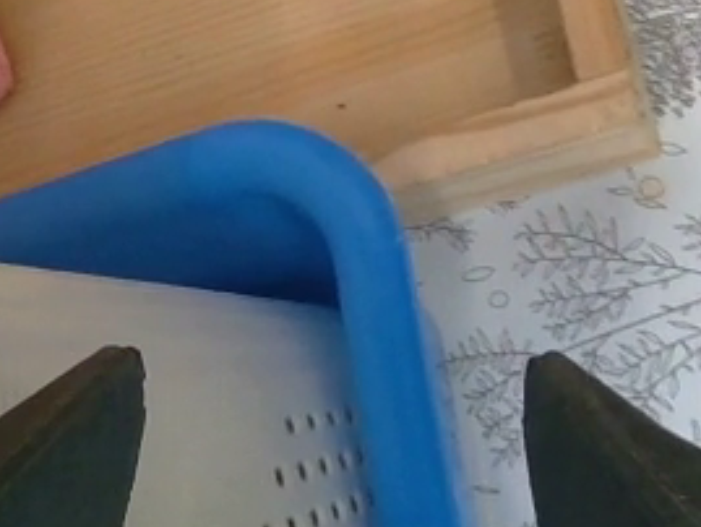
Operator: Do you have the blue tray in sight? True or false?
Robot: True.
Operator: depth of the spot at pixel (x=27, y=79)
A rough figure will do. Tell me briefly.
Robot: The depth of the spot at pixel (x=27, y=79) is 434 mm.
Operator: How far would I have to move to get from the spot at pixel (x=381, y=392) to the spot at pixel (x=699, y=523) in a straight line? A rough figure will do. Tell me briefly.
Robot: Straight-line distance, the spot at pixel (x=381, y=392) to the spot at pixel (x=699, y=523): 143 mm.
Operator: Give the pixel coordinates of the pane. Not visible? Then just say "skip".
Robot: skip
